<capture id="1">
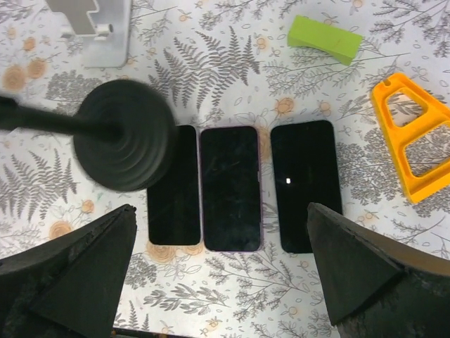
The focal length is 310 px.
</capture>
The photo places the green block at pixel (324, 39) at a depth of 33 cm.
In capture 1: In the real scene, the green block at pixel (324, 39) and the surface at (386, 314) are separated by 31 cm, point to point.
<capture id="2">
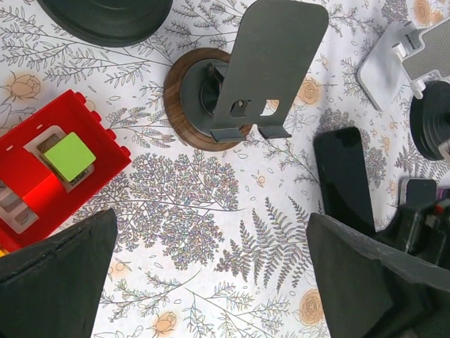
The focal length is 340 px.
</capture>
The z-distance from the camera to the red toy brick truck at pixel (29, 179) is 22 cm.
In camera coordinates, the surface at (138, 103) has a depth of 28 cm.
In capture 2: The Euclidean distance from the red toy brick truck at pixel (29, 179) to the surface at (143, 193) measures 9 cm.
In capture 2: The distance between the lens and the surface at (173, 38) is 30 cm.
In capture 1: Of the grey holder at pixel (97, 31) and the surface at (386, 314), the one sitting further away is the grey holder at pixel (97, 31).
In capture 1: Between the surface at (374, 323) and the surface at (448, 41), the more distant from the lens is the surface at (448, 41).
